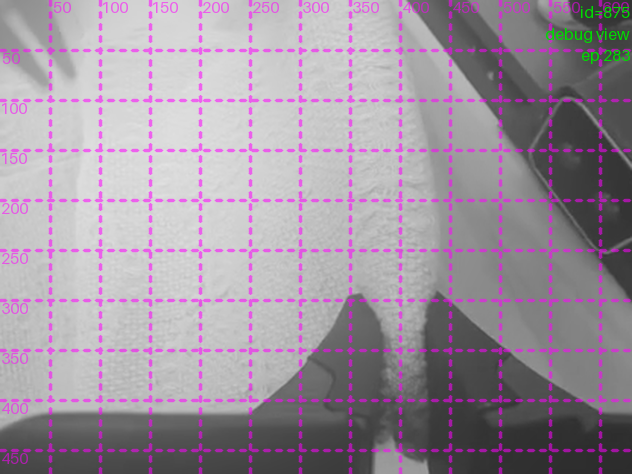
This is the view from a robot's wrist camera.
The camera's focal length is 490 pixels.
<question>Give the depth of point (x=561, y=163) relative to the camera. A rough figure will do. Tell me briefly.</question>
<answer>Its depth is about 152 mm.</answer>
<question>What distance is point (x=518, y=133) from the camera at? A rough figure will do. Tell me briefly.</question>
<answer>184 mm or so.</answer>
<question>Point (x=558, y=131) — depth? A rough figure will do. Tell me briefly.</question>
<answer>144 mm or so.</answer>
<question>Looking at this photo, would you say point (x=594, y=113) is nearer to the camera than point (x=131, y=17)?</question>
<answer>Yes</answer>
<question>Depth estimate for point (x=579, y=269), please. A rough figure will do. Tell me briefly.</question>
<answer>About 167 mm.</answer>
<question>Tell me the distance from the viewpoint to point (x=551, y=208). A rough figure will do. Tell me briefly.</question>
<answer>I'd estimate 174 mm.</answer>
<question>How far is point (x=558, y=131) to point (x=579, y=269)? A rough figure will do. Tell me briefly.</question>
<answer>Just about 53 mm.</answer>
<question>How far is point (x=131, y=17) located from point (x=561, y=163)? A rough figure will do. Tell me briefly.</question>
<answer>~204 mm</answer>
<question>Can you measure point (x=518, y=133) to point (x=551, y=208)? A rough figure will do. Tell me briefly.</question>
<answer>Roughly 32 mm in a straight line.</answer>
